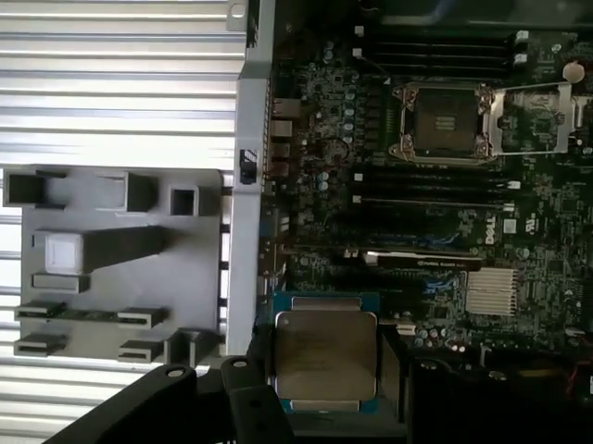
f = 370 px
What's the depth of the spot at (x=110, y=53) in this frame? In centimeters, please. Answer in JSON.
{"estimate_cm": 38.7}

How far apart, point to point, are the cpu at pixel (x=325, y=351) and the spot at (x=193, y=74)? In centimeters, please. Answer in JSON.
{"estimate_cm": 33.4}

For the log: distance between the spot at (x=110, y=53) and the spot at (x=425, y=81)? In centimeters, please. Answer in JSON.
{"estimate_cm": 32.8}

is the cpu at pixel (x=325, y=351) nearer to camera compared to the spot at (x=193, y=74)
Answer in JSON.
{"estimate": true}

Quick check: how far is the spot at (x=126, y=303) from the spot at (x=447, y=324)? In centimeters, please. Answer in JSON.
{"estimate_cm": 33.2}

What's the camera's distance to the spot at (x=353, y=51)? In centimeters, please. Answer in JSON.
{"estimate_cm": 33.4}

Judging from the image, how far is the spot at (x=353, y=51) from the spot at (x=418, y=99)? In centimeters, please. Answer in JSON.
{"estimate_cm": 7.6}

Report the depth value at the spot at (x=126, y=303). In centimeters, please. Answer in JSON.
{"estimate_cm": 38.9}

